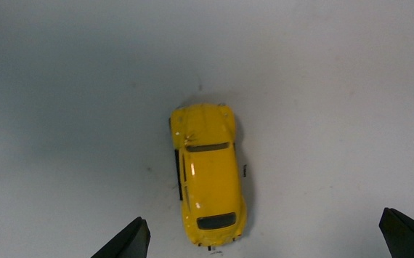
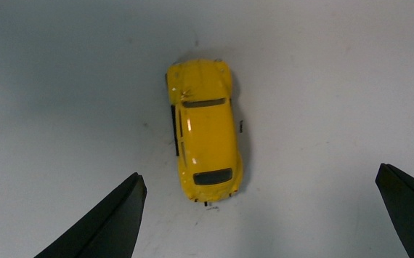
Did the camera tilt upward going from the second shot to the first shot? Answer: yes
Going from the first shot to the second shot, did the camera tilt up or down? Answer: down
